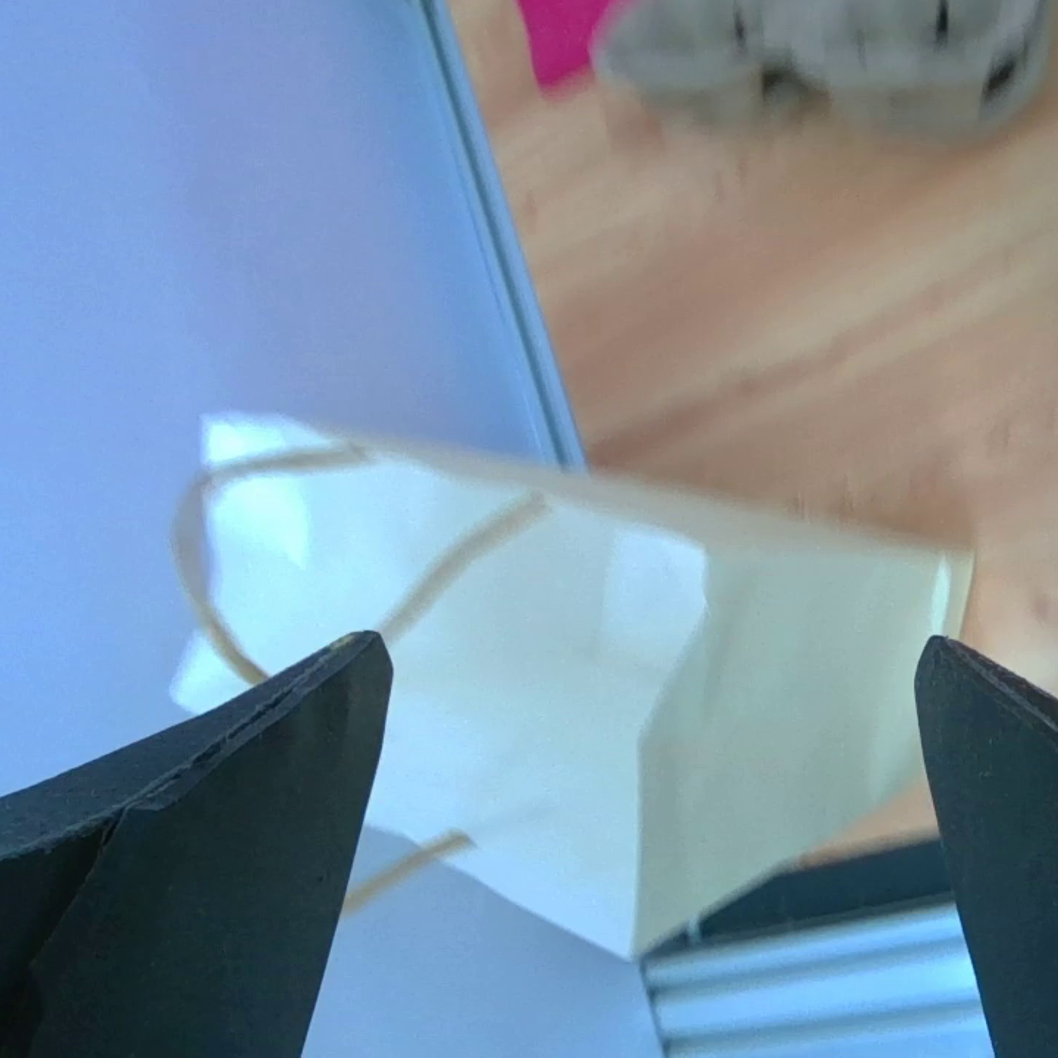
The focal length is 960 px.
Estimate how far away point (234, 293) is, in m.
0.511
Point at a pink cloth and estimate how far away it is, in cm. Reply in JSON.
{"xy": [556, 49], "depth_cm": 57.7}
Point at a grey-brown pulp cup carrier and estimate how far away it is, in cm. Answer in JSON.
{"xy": [927, 68], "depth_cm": 43.5}
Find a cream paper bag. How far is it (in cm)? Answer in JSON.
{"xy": [778, 619], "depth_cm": 32.2}
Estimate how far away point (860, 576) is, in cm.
36.7
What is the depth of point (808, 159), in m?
0.508
